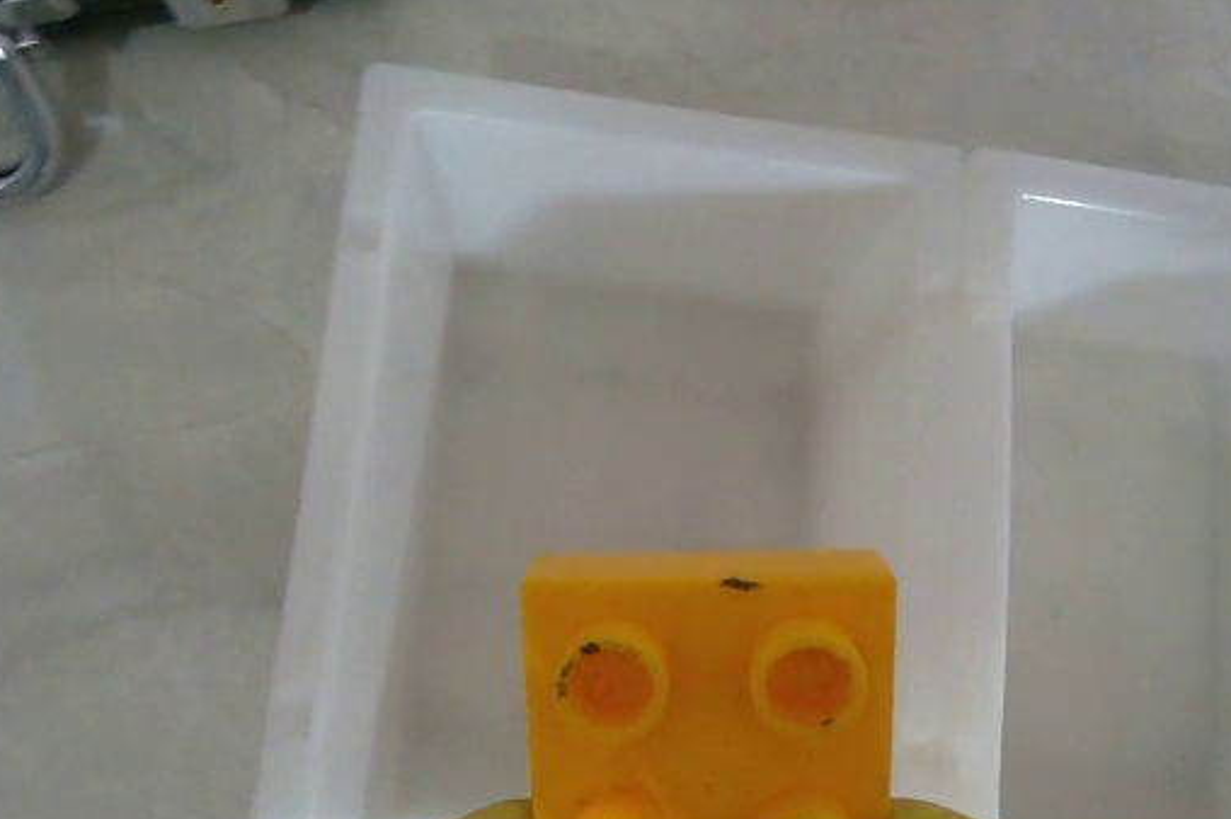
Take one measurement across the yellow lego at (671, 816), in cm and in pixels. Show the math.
Real span ≈ 3.0 cm
Endpoints: (534, 816), (888, 816)
Span in the image = 888 - 534 = 354 px
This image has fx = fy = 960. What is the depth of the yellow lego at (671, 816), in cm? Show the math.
Depth = focal length · real span / span in the image = 960 · 3.0 / 354 = 8.1 cm
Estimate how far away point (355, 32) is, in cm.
26.1
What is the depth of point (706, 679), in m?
0.080
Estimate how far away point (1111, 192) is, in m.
0.198
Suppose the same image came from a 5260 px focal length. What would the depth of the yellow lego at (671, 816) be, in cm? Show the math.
Depth = focal length · real span / span in the image = 5260 · 3.0 / 354 = 44.6 cm
